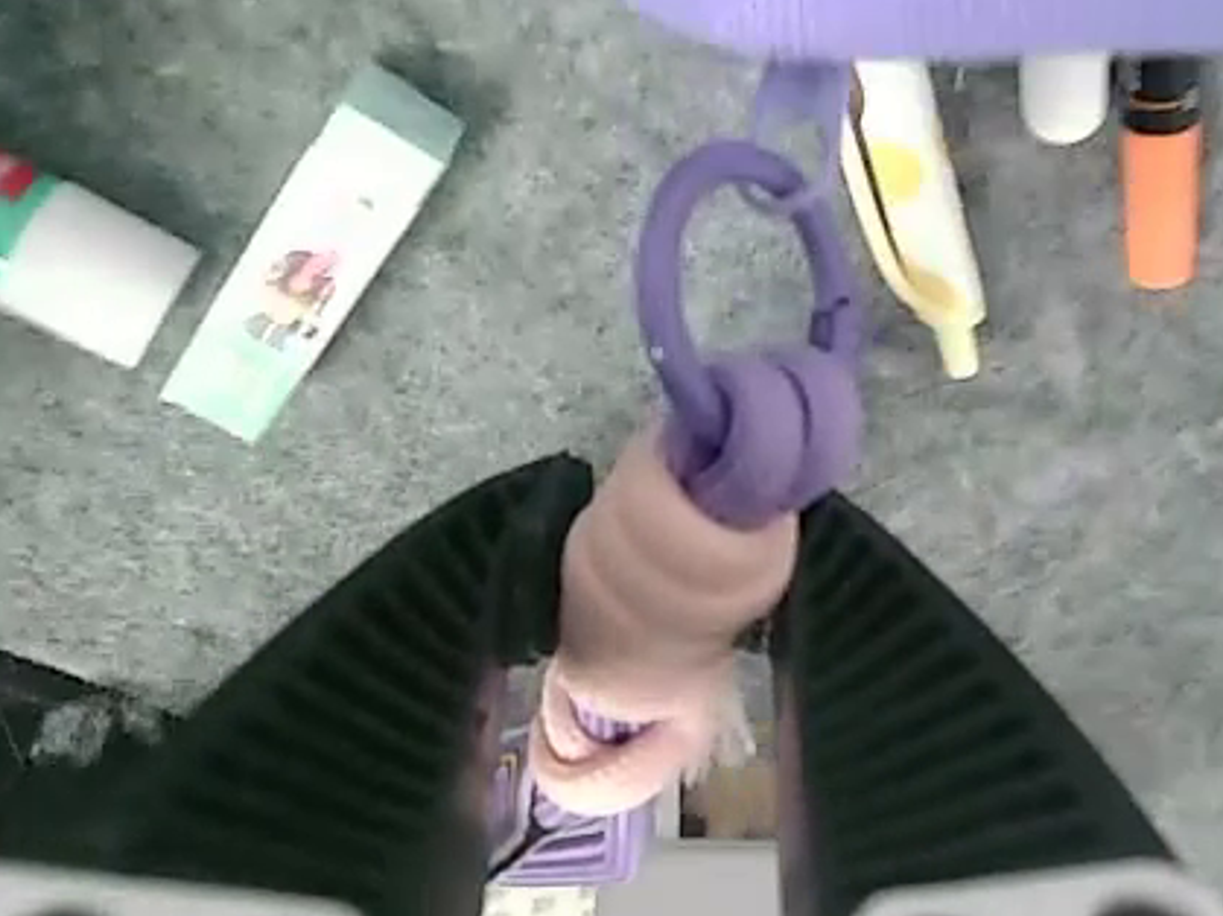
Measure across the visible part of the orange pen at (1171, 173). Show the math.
True span ≈ 1.1 cm
Edge pixels: (1119, 173), (1201, 173)
Span in pixels = 1201 - 1119 = 82 px
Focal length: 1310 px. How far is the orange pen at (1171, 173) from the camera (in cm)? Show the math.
Distance from the camera = focal length * true span / span in pixels = 1310 * 1.1 / 82 = 17.6 cm
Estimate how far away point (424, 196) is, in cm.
20.0
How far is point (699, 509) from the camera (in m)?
0.111
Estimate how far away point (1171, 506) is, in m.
0.228
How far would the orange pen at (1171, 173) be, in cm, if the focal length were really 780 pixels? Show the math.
Distance from the camera = focal length * true span / span in pixels = 780 * 1.1 / 82 = 10.5 cm
